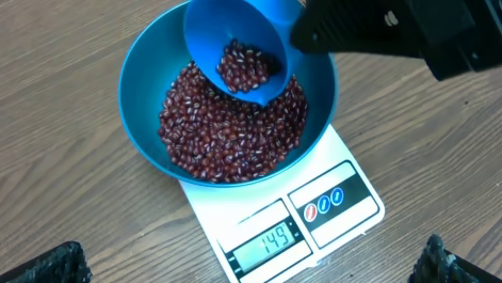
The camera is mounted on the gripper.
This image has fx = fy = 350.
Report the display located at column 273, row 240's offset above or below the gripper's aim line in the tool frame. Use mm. The TCP, moving up or down in the gripper frame to center on the display located at column 273, row 240, needs to go 141 mm down.
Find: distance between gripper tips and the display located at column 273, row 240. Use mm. 215 mm.
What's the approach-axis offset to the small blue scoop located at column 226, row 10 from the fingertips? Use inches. About 7.6 in, forward only.
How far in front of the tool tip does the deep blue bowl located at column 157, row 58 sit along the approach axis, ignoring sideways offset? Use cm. 23.2 cm along the approach axis.
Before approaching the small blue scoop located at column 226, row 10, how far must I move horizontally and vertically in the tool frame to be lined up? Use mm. Move the gripper 22 mm left and 46 mm up.
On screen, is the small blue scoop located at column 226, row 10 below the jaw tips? No.
